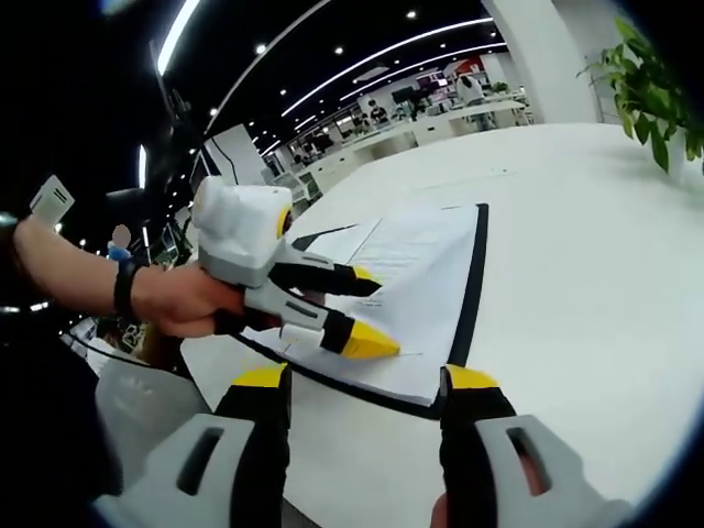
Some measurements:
Give me the depth of the spot at 191,393.
Answer:
Approx. 29.2 cm.
Is the spot at 290,180 more than 700 cm from where the picture was taken? (Y/N)
Answer:
N.
What's the depth of the spot at 471,396 in this frame?
Answer:
Approx. 7.4 cm.
Need depth of the spot at 275,383 from the camera.
Answer:
Approx. 8.3 cm.
which is nearer, the spot at 380,367 or the spot at 371,230
Answer:
The spot at 380,367.
